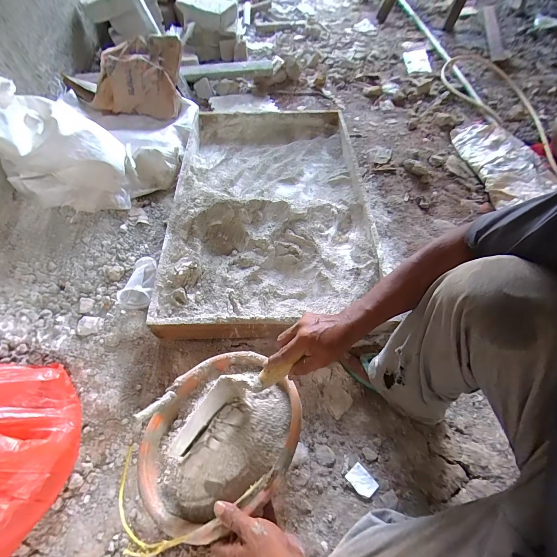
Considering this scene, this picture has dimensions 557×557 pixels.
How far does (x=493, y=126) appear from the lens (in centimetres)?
126.6

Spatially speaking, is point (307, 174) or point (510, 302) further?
point (307, 174)

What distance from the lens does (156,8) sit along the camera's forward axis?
1588mm

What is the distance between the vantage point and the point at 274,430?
1.634ft

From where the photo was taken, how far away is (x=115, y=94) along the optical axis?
121.0 cm

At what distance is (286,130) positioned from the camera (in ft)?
4.235

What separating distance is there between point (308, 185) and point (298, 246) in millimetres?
333

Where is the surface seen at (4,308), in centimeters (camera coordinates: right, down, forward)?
(-73.0, 7.9, 77.1)

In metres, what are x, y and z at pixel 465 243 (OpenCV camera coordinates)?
(0.260, -0.048, 0.402)

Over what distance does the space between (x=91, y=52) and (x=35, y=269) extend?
57.84 inches

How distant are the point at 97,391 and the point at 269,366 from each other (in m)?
0.490

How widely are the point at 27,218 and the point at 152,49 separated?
90.0 cm

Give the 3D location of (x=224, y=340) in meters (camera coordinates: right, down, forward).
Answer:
(-0.145, 0.166, 0.781)

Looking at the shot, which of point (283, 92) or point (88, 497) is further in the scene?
point (283, 92)

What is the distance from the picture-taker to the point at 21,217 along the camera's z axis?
3.111 feet

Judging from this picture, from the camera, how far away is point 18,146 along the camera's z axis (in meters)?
0.829

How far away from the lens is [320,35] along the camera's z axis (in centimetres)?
214.2

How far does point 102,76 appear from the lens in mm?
1175

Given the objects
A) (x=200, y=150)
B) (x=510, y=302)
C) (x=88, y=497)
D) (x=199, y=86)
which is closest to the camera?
(x=510, y=302)

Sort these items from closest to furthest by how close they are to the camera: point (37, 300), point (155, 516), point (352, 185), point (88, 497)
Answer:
point (155, 516) → point (88, 497) → point (37, 300) → point (352, 185)

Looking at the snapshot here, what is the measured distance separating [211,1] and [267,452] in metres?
2.279

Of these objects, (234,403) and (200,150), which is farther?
(200,150)

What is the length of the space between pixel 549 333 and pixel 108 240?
1.049 meters
